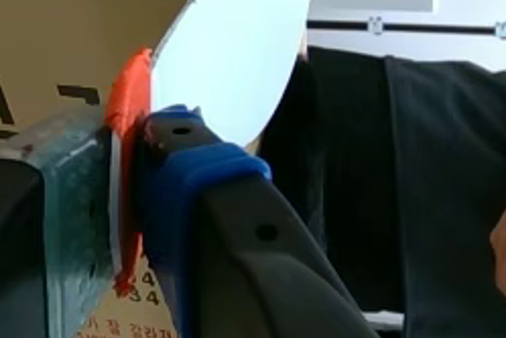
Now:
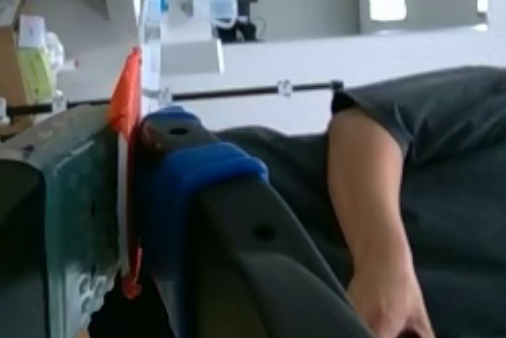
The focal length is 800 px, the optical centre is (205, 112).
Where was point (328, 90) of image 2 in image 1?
out of view
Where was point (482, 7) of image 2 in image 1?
out of view
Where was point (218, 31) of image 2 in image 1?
out of view
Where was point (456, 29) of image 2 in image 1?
out of view
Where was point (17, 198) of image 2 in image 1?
on the gripper
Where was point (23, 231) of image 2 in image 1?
on the gripper
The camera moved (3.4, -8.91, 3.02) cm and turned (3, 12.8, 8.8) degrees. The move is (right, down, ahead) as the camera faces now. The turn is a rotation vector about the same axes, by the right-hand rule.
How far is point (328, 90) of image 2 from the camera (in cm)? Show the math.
Same point in image 1: out of view, so can't triangulate
Estimated depth: about 187.6 cm
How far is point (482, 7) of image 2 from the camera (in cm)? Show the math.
Same point in image 1: out of view, so can't triangulate
Estimated depth: about 238.3 cm
